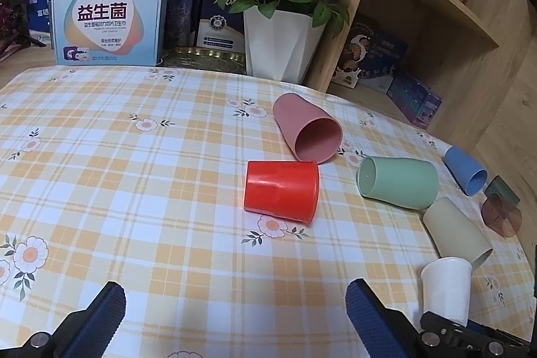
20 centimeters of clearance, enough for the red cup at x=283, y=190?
Yes
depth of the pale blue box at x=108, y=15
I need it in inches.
Close to 17.6 inches.
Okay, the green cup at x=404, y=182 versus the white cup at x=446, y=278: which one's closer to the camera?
Looks like the white cup.
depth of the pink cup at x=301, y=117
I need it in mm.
Around 322 millimeters.
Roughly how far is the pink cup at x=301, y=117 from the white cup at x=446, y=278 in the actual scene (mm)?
I get 252 millimeters.
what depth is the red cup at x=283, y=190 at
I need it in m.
I'd estimate 0.246 meters.
